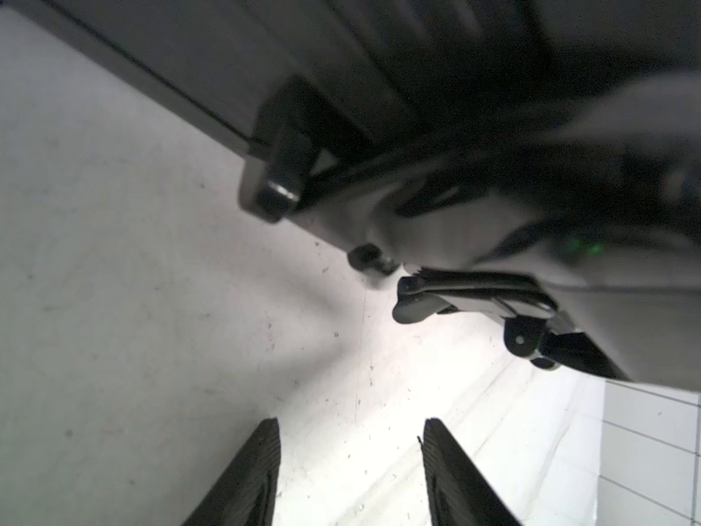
Operator: How far from the camera would you say the point at (98, 325) is? Measure in cm.
Robot: Roughly 6.3 cm
Operator: How far from the camera would you say the point at (190, 126) is? Measure in cm.
Robot: Roughly 7.3 cm
Operator: How far from the camera would you say the point at (344, 496) is? Measure in cm.
Robot: Roughly 11.6 cm
Operator: How far from the camera would you say the point at (293, 256) is? Measure in cm.
Robot: Roughly 9.5 cm
